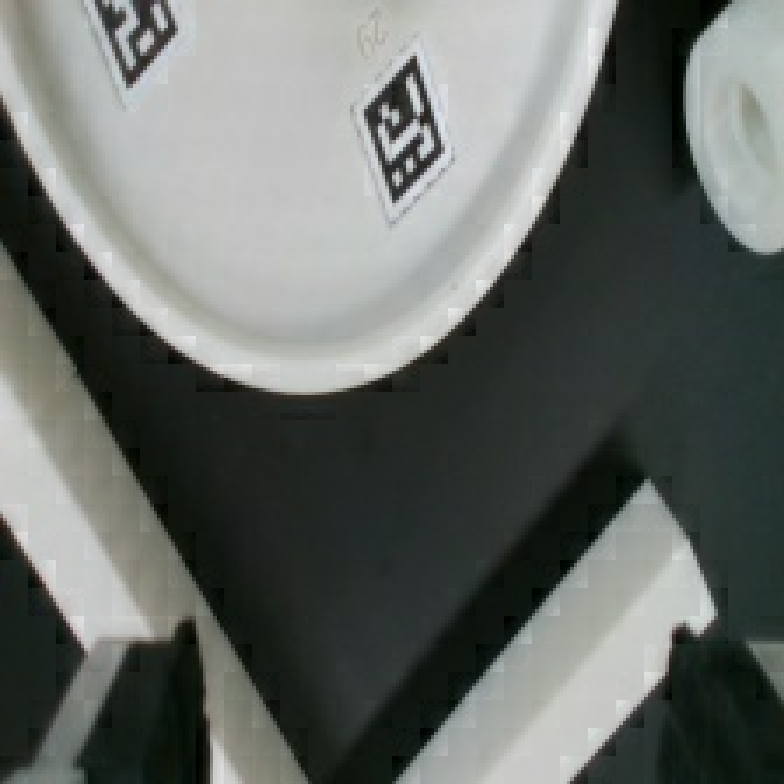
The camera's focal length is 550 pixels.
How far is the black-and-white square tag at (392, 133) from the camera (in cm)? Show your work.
Physical size ≈ 2.6 cm
Edge pixels: (366, 143), (442, 117)
Apparent size = √((442 − 366)² + (143 − 117)²) = 80 px
Depth = focal length × physical size / apparent size = 550 × 2.6 / 80 = 17.9 cm
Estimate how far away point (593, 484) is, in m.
0.214
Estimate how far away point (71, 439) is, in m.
0.185
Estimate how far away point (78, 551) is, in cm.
18.1
